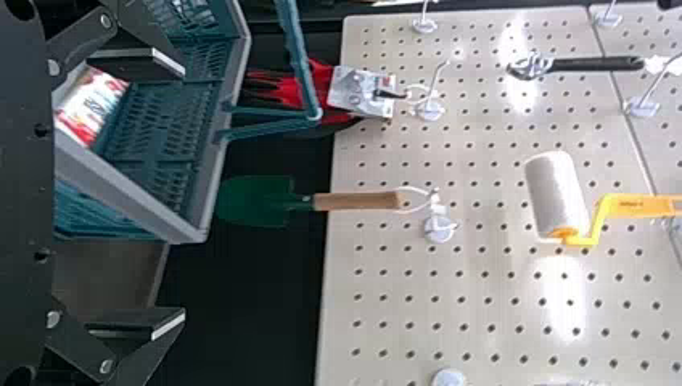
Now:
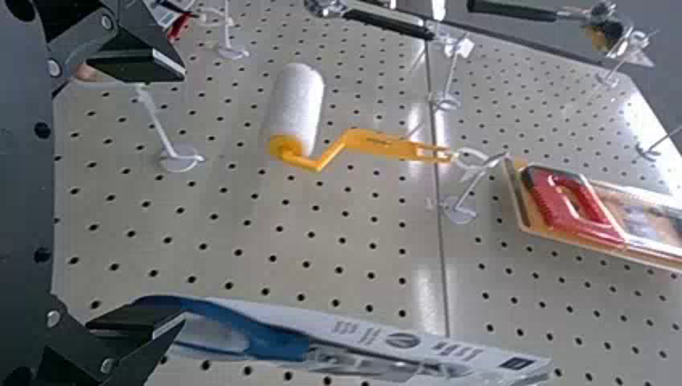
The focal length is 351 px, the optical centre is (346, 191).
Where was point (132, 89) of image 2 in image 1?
[376, 173]
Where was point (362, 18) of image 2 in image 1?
[564, 67]
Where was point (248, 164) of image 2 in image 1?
[490, 222]
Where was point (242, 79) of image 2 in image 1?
[450, 139]
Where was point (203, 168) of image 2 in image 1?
[459, 233]
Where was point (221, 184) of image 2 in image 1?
[478, 244]
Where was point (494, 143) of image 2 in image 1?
out of view
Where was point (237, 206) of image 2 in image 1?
[498, 262]
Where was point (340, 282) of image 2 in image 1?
[602, 313]
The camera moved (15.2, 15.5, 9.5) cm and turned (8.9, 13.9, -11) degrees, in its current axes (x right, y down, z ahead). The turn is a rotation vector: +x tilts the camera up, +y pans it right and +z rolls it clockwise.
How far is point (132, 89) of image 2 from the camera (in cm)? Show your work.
Match in image 1: (376, 173)
Lens distortion: small
Without the rotation = (376, 173) rotated by (-8.9, -13.9, 11) degrees = (288, 226)
Shift in x = 288 - 132 = 156 px
Pixels from centre = 288 - 346 = -58 px
Depth = (focal length * move right - pixels from centre * move ahead) / shift = (351 * 15.2 - (-58) * 9.5) / 156 = (5335.2 - (-551)) / 156 = 5886.2 / 156 = 37.7 cm
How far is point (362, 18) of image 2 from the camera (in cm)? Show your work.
Match in image 1: (564, 67)
Lens distortion: small
Without the rotation = (564, 67) rotated by (-8.9, -13.9, 11) degrees = (467, 165)
Shift in y = 165 - 18 = 147 px
Pixels from centre = 165 - 191 = -26 px
Depth = (focal length * move down - pixels from centre * move ahead) / shift = (351 * 15.5 - (-26) * 9.5) / 147 = (5440.5 - (-247)) / 147 = 5687.5 / 147 = 38.7 cm
